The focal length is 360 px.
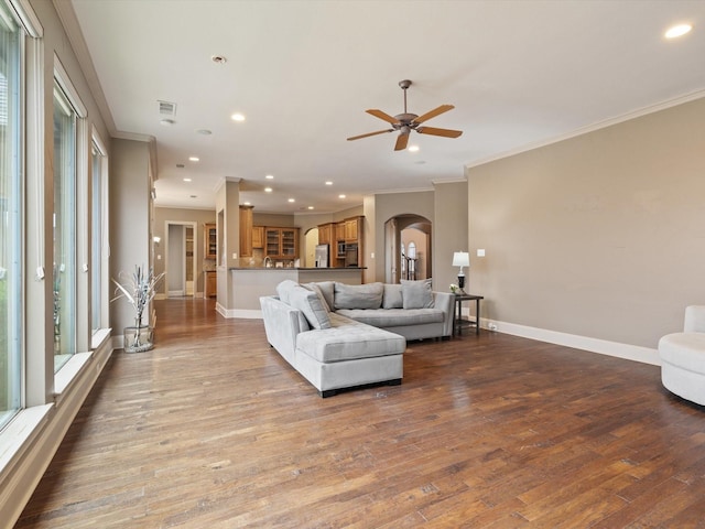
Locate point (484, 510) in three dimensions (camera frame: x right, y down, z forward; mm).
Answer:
(617, 1155, 1689)

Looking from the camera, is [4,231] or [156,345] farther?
[156,345]

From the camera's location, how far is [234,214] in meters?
7.59

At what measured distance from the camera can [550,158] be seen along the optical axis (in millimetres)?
5109

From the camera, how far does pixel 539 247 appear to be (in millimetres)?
5273

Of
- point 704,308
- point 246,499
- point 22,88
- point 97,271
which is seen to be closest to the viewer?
point 246,499

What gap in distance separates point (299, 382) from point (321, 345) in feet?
1.98

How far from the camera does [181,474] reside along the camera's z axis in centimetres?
197

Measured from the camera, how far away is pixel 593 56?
120 inches

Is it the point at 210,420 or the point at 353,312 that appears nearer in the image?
the point at 210,420

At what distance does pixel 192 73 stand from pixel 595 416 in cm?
443

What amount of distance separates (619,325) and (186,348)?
18.0 feet

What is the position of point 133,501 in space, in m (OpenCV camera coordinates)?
(-1.06, 1.15, 1.75)

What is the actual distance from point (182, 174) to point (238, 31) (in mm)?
5158

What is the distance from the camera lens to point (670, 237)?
391 centimetres

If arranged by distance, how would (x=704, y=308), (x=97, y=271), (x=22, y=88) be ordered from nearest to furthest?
1. (x=22, y=88)
2. (x=704, y=308)
3. (x=97, y=271)

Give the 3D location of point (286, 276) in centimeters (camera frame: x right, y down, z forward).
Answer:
(-139, 25, 766)

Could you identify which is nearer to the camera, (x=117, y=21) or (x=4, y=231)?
(x=4, y=231)

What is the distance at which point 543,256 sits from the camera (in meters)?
5.21

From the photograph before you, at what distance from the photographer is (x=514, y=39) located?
280 cm

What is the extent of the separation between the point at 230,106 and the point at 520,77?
3000 millimetres

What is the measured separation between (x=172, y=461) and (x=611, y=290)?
490 centimetres

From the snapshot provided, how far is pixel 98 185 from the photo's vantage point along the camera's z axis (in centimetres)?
451
